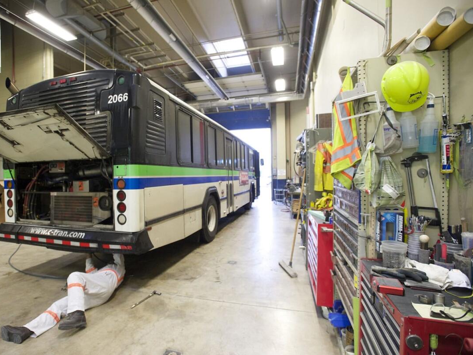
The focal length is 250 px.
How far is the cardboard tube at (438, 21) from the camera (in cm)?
149.9
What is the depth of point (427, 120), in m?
1.631
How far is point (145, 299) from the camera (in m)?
2.947
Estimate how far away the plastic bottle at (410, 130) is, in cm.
164.8
